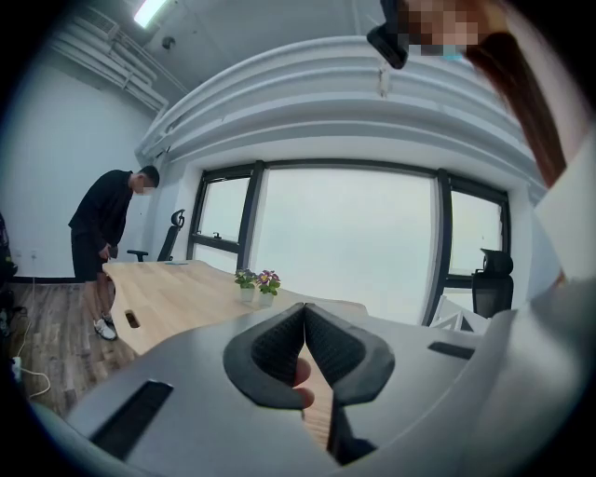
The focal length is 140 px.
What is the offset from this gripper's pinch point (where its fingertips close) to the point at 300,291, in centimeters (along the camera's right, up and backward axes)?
(-1.8, -41.3, -105.7)

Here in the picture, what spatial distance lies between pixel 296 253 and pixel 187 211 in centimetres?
145.3

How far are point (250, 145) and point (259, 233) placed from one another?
0.79m

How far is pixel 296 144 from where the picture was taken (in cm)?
97.0

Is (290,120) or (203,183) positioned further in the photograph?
(203,183)

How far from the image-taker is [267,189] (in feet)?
4.35

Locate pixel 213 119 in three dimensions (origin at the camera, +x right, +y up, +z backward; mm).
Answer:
(-758, 1016, -883)

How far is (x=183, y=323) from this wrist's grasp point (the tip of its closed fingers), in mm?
470

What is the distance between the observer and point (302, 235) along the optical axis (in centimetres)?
118.8

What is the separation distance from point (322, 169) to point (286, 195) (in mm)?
402

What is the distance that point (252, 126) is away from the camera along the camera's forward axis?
3.367ft

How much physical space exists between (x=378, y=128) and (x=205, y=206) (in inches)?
77.27

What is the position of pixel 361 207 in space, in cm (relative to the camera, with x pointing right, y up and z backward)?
(47.7, 23.7, -105.1)

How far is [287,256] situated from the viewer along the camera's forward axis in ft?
4.01

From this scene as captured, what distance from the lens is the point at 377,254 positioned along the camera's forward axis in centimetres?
99.5

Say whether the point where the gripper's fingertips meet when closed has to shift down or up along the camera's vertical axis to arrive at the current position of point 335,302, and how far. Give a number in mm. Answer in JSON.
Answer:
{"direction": "down", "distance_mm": 307}

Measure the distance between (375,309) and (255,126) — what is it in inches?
72.74

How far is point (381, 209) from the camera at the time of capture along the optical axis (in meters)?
1.00

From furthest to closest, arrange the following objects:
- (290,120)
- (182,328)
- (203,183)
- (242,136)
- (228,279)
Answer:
(203,183), (242,136), (290,120), (228,279), (182,328)

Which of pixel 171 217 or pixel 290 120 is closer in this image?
pixel 290 120

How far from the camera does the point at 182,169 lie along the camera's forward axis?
133.3 centimetres

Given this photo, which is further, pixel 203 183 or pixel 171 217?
pixel 203 183

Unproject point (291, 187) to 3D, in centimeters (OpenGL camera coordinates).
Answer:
(-9.7, 45.5, -124.8)

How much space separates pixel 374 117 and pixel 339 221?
0.82 metres

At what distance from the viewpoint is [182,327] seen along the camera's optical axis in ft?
0.97

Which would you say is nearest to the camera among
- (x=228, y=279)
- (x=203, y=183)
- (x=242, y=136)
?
(x=228, y=279)

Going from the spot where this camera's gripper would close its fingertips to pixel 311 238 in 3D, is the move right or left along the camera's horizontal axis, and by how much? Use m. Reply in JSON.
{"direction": "right", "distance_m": 0.075}
